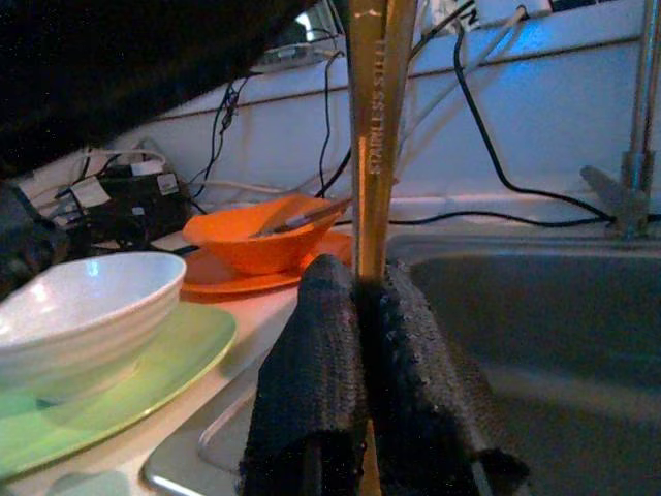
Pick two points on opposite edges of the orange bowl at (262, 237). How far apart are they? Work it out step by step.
True span ≈ 13.6 cm
Edge pixels: (208, 250), (334, 222)
Span in pixels = √((334 - 208)² + (250 - 222)²) = 129 px
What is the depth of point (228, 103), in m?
0.64
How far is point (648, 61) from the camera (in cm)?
37.6
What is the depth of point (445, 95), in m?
0.51
